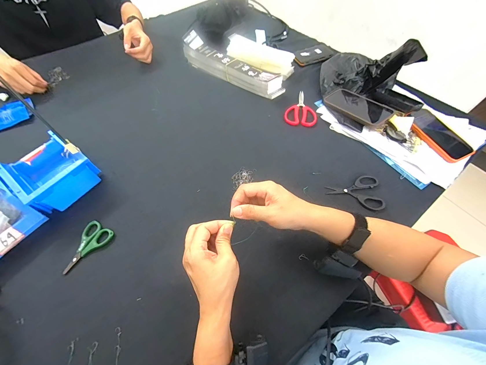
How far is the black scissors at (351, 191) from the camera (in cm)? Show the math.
Edge pixels: (325, 187), (384, 208)
Real span across the view ~ 12.9 cm
Span in pixels = sqrt((384 - 325)**2 + (208 - 187)**2) = 63 px
Focal length ~ 210 px
Distance = focal length * real span / span in pixels = 210 * 12.9 / 63 = 43.0 cm
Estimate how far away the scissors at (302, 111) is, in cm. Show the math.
Edge pixels: (302, 90), (302, 126)
Real span across the view ~ 9.8 cm
Span in pixels = 126 - 90 = 36 px
Distance = focal length * real span / span in pixels = 210 * 9.8 / 36 = 57.2 cm
